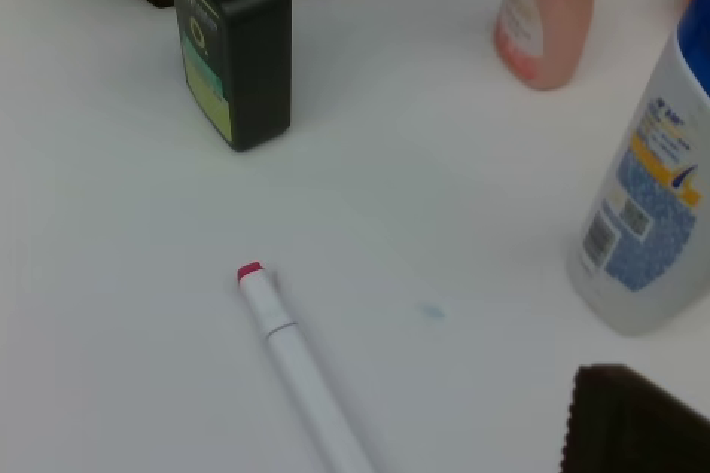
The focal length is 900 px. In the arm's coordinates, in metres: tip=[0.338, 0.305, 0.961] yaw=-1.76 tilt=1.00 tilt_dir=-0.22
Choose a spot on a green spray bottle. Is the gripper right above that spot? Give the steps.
Green spray bottle: at (234, 57)
Where the gripper would land: below the image
Error right in the image ≈ -0.003 m
Error up in the image ≈ 0.235 m
Image right, in the arm's axes = (cos(yaw), sin(yaw)) = (cos(-1.76), sin(-1.76)) = (-0.188, -0.982)
Image up, in the arm's axes = (-sin(yaw), cos(yaw)) = (0.982, -0.188)
Move = error right · image right + error up · image up = -0.003 · (-0.188, -0.982) + 0.235 · (0.982, -0.188) = (0.231, -0.041) m
New position = tip + move = (0.338, 0.305) + (0.231, -0.041) = (0.569, 0.264) m
Length of the move = √(0.231² + (-0.041)²) = 0.235 m
Lined up (within 0.02 m)? 0.235 ≥ 0.02, so no
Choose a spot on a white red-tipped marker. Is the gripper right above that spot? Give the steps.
White red-tipped marker: at (313, 399)
Where the gripper would land: below the image
Error right in the image ≈ 0.032 m
Error up in the image ≈ 0.099 m
Image right, in the arm's axes = (cos(yaw), sin(yaw)) = (cos(-1.76), sin(-1.76)) = (-0.188, -0.982)
Image up, in the arm's axes = (-sin(yaw), cos(yaw)) = (0.982, -0.188)
Move = error right · image right + error up · image up = 0.032 · (-0.188, -0.982) + 0.099 · (0.982, -0.188) = (0.091, -0.050) m
New position = tip + move = (0.338, 0.305) + (0.091, -0.050) = (0.429, 0.255) m
Length of the move = √(0.091² + (-0.050)²) = 0.104 m
Lined up (within 0.02 m)? 0.104 ≥ 0.02, so no
